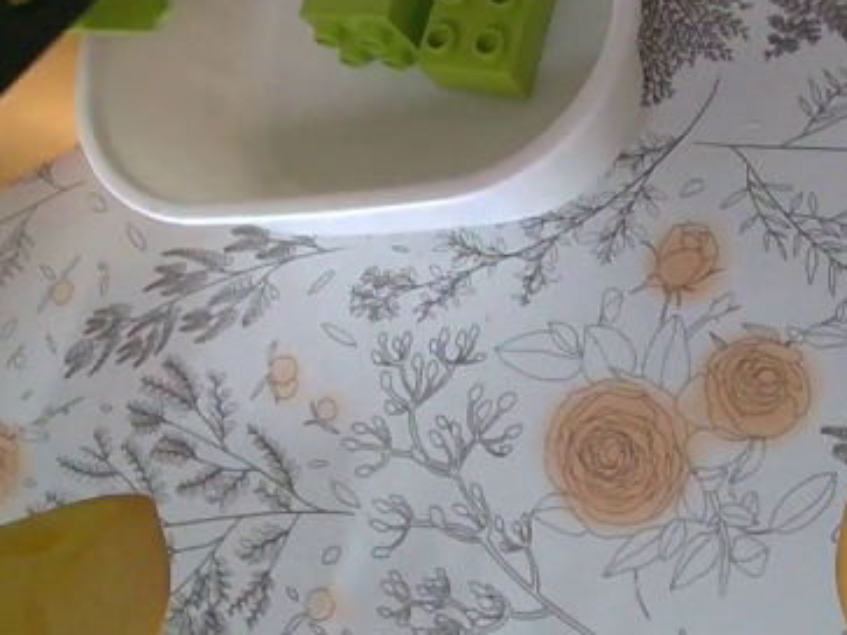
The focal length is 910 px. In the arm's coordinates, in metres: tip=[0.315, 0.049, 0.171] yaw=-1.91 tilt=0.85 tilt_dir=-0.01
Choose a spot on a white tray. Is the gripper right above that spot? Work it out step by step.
White tray: pixel (218, 120)
Where the gripper would land: (717, 526)
Offset right in the picture ≈ -0.148 m
Offset up in the picture ≈ 0.131 m
Picture right, in the arm's axes = (cos(yaw), sin(yaw)) = (cos(-1.91), sin(-1.91)) = (-0.333, -0.943)
Picture up, in the arm's axes = (-sin(yaw), cos(yaw)) = (0.943, -0.333)
Move = offset right · picture right + offset up · picture up = -0.148 · (-0.333, -0.943) + 0.131 · (0.943, -0.333) = (0.173, 0.096) m
Goal = tip + move = (0.315, 0.049) + (0.173, 0.096) = (0.488, 0.145) m
Length of the move = √(0.173² + 0.096²) = 0.198 m
Lined up (within 0.02 m)? 0.198 ≥ 0.02, so no
